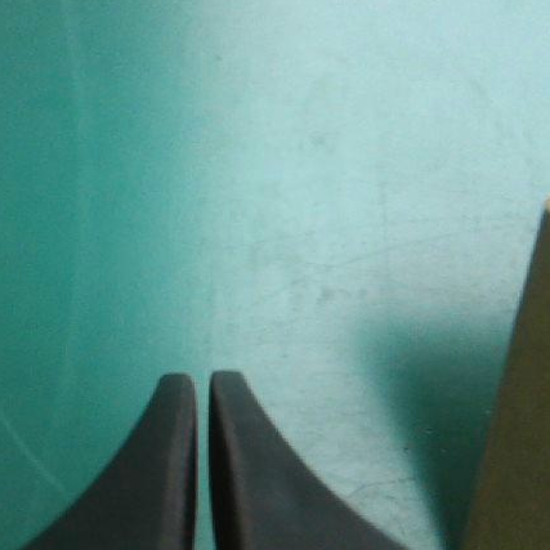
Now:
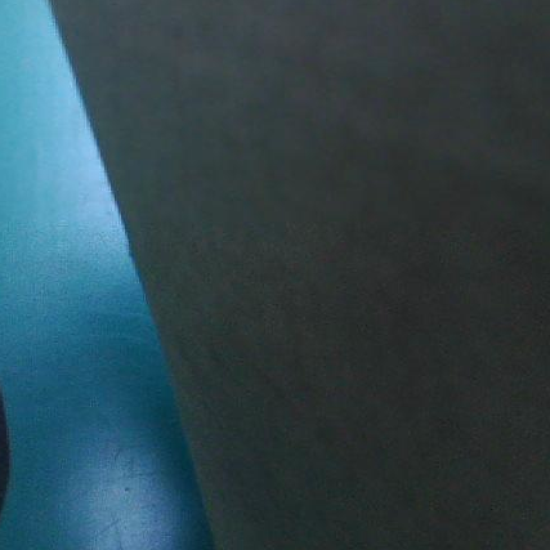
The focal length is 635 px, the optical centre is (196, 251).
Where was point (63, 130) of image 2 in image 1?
[234, 272]
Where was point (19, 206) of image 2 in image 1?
[192, 352]
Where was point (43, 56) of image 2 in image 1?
[214, 198]
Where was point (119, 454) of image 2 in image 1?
out of view
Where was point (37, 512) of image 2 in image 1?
out of view
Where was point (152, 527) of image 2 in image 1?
out of view
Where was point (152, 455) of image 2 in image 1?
out of view
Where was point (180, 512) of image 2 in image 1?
out of view
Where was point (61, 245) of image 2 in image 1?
hidden
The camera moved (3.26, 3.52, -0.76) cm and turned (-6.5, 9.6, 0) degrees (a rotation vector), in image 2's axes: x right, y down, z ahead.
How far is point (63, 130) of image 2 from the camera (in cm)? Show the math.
Match in image 1: (234, 272)
Lens distortion: small
Corrected for the turn = (234, 272) rotated by (6.5, -9.6, 0) degrees = (127, 200)
Disparity in y = 200 − 130 = 70 px
Pixels from centre = 200 − 251 = -51 px
Depth = (focal length × move down − pixels from centre × move ahead) ÷ disparity = (635 × 3.52 − (-51) × (-0.76)) ÷ 70 = (2235.2 − 38.76) ÷ 70 = 2196.44 ÷ 70 = 31.4 cm
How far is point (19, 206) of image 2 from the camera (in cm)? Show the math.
Match in image 1: (192, 352)
Lens distortion: small
Corrected for the turn = (192, 352) rotated by (6.5, -9.6, 0) degrees = (85, 280)
Disparity in y = 280 − 206 = 74 px
Pixels from centre = 280 − 251 = 29 px
Depth = (focal length × move down − pixels from centre × move ahead) ÷ disparity = (635 × 3.52 − 29 × (-0.76)) ÷ 74 = (2235.2 − (-22.04)) ÷ 74 = 2257.24 ÷ 74 = 30.5 cm
